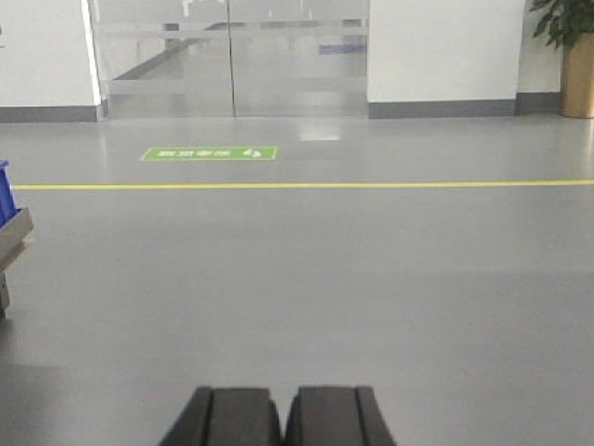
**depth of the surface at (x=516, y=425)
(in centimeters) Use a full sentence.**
The estimated depth of the surface at (x=516, y=425) from the camera is 157 cm.

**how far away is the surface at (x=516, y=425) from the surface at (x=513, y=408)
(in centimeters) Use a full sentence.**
The segment joining the surface at (x=513, y=408) and the surface at (x=516, y=425) has a length of 6 cm.

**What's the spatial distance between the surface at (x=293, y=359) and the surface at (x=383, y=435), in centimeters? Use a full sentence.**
The vector from the surface at (x=293, y=359) to the surface at (x=383, y=435) has a length of 172 cm.

